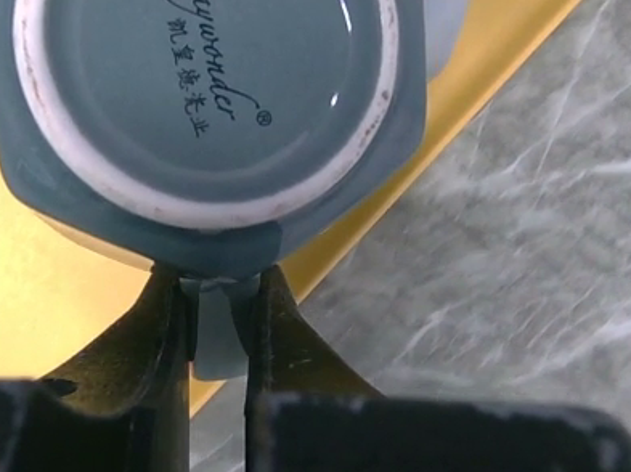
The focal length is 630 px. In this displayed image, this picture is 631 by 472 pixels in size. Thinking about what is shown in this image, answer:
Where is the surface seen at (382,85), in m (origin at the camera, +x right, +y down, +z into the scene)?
(0.010, -0.023, 0.097)

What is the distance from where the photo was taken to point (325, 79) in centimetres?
9.4

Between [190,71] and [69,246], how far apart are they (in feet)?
0.389

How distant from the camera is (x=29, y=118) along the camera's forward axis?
3.30 inches

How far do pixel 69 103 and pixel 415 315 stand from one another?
15.3 cm

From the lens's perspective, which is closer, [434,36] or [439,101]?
[434,36]

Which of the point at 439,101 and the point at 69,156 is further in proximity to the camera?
the point at 439,101

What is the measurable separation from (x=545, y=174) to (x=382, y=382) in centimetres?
8.7

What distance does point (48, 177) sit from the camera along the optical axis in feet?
0.283

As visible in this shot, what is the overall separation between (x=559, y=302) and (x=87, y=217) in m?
0.176

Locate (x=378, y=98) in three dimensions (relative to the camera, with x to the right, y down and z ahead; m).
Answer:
(0.009, -0.021, 0.097)

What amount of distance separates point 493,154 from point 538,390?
0.276 feet

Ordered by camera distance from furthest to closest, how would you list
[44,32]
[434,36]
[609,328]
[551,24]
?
[609,328] → [551,24] → [434,36] → [44,32]

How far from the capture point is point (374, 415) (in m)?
0.034

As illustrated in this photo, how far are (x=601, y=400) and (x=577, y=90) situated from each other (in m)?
0.108

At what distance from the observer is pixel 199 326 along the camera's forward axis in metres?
0.101

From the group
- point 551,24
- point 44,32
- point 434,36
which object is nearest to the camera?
point 44,32

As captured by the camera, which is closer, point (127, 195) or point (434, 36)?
point (127, 195)

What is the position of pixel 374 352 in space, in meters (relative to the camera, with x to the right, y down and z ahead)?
(0.019, 0.038, 0.215)

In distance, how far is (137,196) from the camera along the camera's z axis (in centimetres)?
8.8

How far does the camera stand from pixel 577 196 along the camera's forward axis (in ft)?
0.703

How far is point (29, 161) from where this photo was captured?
0.279ft

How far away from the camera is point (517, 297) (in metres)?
0.218
